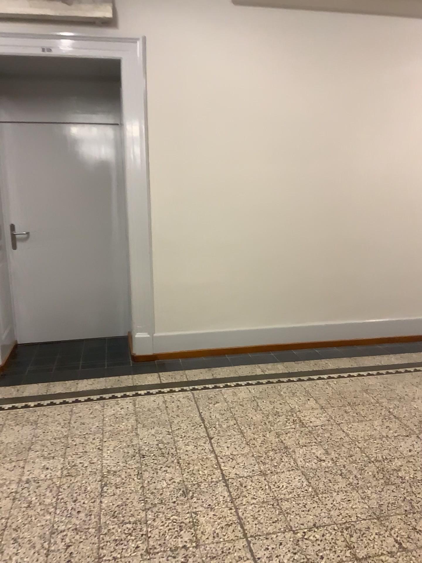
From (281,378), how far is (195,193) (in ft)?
5.26

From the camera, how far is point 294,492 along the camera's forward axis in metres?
2.23

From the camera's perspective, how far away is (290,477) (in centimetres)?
235

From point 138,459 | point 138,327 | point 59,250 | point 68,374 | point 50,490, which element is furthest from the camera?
point 59,250

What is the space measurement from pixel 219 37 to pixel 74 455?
10.1ft

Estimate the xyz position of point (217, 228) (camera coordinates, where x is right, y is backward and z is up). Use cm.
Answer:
(6, -388, 39)

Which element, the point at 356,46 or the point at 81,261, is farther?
the point at 81,261

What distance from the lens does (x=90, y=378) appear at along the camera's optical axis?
3.52m

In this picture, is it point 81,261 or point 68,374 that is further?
point 81,261

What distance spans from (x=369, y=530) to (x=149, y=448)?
119 centimetres

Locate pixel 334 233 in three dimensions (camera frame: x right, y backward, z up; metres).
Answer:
(1.09, -4.11, 0.37)

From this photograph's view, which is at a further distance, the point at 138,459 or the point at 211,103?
the point at 211,103

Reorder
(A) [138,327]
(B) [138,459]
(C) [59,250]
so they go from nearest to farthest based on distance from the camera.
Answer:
(B) [138,459] < (A) [138,327] < (C) [59,250]

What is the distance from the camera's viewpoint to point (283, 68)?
12.2ft

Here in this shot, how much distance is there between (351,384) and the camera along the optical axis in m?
3.42

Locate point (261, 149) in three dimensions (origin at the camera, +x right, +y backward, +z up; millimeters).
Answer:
(421, -3824, 1028)

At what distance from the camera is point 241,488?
7.41 feet

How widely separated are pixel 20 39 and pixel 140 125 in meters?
1.00

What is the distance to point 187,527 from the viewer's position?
2.00 m

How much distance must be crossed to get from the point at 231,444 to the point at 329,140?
2.60 m

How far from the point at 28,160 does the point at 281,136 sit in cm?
218

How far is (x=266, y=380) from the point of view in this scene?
3492 mm

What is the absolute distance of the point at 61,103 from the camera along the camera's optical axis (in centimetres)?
401
